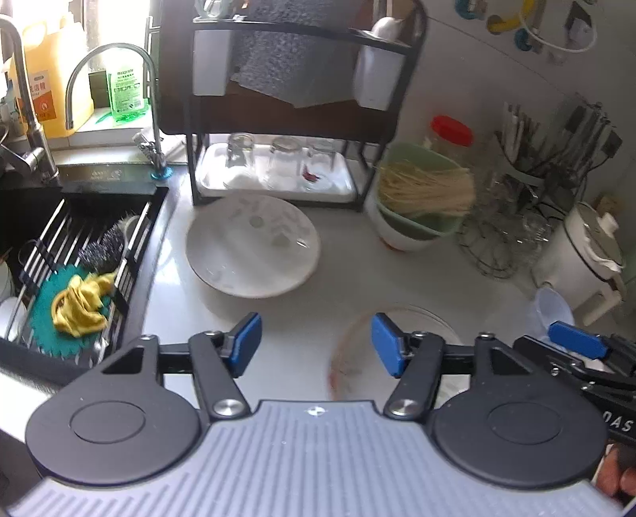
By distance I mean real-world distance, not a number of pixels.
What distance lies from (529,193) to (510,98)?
240 mm

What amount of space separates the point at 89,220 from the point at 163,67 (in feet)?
1.12

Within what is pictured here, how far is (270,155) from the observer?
1.629 ft

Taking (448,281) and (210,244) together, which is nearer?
(210,244)

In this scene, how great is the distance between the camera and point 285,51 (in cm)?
30.8

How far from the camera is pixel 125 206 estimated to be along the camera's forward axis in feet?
1.53

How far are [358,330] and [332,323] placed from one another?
0.05 m

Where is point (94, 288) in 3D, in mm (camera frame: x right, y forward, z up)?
(-363, 386, -61)

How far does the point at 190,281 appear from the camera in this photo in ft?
1.24

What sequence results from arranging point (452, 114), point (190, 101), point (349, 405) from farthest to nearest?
1. point (452, 114)
2. point (190, 101)
3. point (349, 405)

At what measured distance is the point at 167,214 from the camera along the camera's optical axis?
442 mm

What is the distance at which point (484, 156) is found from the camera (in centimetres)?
54.5

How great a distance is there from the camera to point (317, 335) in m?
0.37

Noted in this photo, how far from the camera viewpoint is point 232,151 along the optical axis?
0.47 m

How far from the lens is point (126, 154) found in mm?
518

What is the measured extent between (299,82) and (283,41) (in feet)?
0.21

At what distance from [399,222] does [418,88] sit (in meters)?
0.30

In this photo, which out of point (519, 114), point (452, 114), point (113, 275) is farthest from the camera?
point (452, 114)

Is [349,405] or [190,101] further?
[190,101]

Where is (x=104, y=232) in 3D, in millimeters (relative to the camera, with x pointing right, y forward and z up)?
(-412, 472, 34)

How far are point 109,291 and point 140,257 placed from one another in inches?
3.78

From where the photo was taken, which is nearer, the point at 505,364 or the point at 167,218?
the point at 505,364

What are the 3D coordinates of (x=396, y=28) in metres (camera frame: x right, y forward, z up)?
(0.103, 0.302, 0.289)
